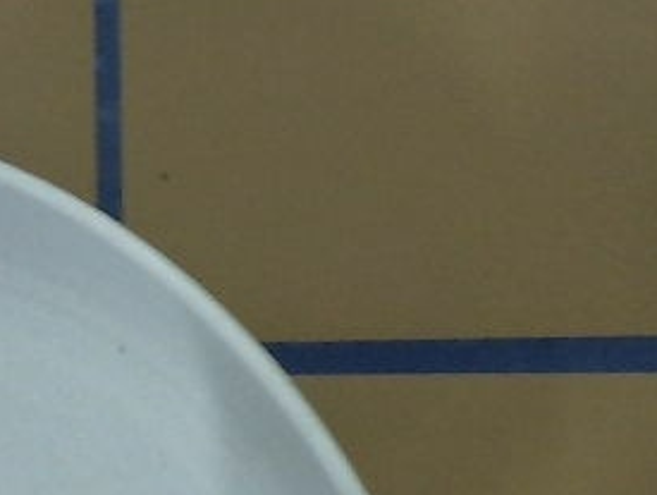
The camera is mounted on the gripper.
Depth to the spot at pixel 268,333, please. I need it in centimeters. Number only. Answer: 33.7
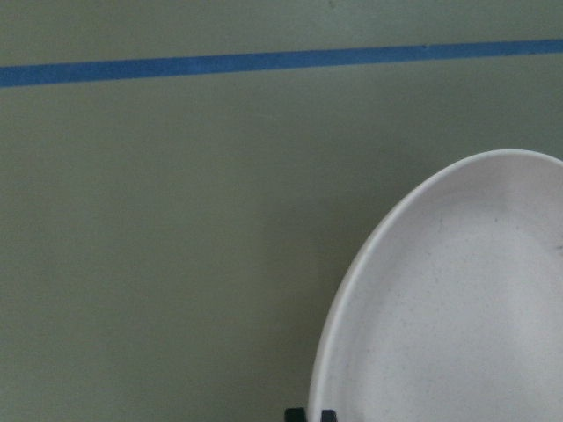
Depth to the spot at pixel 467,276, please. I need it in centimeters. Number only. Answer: 20.2
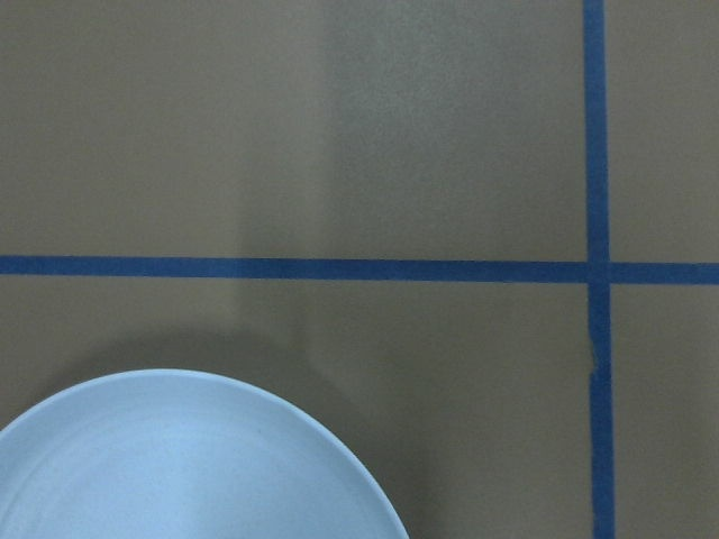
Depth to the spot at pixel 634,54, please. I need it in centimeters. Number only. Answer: 25.0
